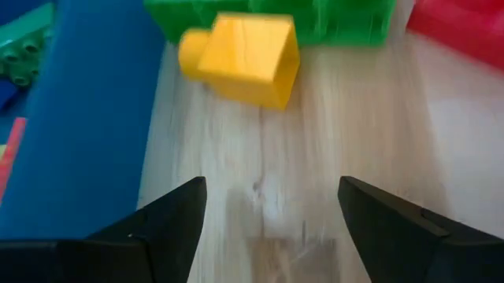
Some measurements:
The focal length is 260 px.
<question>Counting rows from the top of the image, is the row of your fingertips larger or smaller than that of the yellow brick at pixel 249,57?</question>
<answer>Larger.</answer>
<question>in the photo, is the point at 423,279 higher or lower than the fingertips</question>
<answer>Lower.</answer>
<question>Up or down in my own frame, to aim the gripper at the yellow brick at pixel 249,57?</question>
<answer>Up.</answer>
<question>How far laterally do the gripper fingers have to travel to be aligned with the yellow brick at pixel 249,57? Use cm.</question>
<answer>Left: 1.2 cm.</answer>
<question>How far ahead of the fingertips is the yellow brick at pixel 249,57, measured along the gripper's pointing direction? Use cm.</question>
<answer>2.0 cm.</answer>
